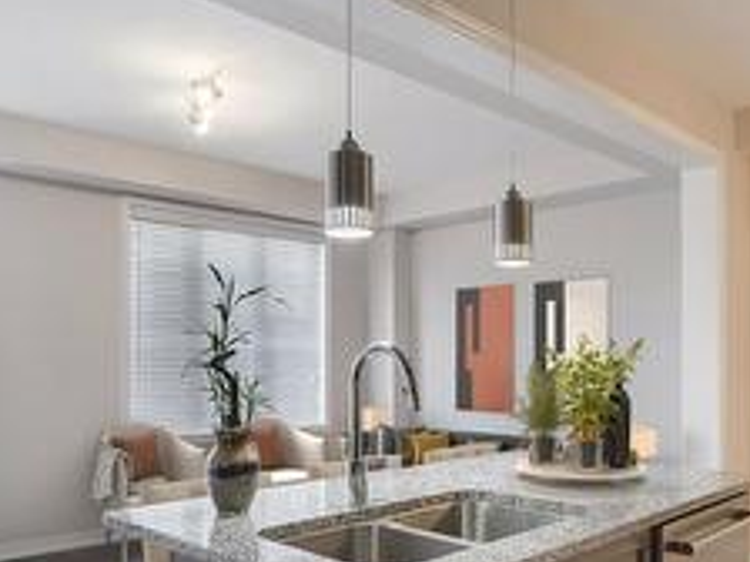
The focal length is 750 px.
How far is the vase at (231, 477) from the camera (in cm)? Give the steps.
Edge pixels: (234, 426), (234, 516)
Actual size ≈ 22.1 cm
Apparent size = 516 - 426 = 90 px
Distance = focal length × actual size / apparent size = 750 × 22.1 / 90 = 184.2 cm
